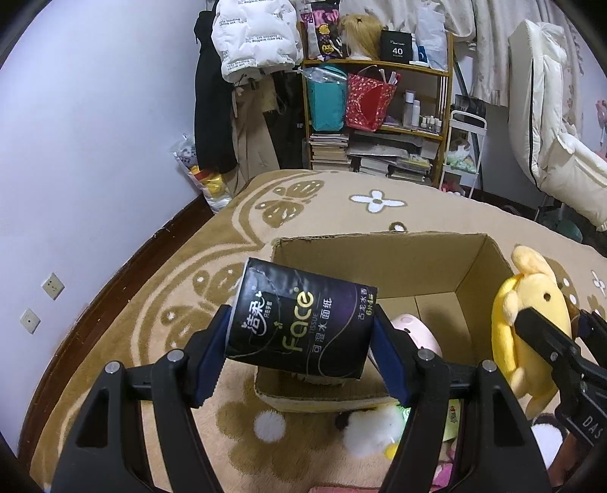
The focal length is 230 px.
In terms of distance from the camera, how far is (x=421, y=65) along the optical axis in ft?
2.249

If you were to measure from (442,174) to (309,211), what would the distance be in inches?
35.53

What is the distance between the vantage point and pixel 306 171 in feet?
2.028

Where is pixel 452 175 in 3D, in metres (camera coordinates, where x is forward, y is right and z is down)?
(1.096, 0.873, -0.420)

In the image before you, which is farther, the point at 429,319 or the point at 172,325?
the point at 172,325

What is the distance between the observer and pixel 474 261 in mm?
232

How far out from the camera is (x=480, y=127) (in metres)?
0.719

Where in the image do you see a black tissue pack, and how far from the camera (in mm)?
[303,325], 95 mm

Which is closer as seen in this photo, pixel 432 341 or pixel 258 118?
pixel 432 341

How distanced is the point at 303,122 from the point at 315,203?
83.8 centimetres

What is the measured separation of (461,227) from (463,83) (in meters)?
1.101

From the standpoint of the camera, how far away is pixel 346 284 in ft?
0.339

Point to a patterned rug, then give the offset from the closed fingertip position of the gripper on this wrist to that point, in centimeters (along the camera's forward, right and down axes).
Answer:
(182, 288), offset (20.5, -18.7, 2.9)

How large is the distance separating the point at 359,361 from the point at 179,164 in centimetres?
125.1

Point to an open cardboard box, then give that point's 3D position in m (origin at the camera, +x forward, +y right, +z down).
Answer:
[379, 258], at (0.234, 0.083, 0.011)

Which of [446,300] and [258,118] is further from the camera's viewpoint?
[258,118]

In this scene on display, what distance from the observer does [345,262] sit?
0.786 feet

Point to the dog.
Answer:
(536,295)

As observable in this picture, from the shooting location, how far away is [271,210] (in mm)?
475

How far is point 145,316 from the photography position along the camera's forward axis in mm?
294

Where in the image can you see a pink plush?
(413, 334)

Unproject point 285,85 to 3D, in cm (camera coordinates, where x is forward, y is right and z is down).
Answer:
(102.6, -7.7, -86.5)
